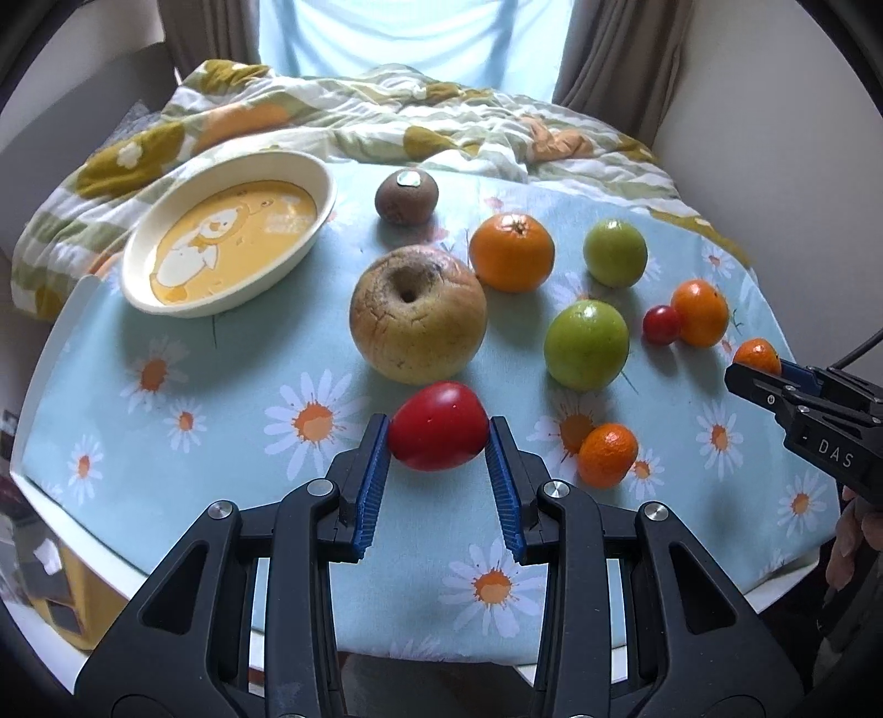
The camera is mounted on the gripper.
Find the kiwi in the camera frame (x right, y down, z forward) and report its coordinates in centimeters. [-2.4, -11.4, 24.4]
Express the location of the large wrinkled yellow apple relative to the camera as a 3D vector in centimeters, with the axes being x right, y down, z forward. [-0.9, -0.7, 15.1]
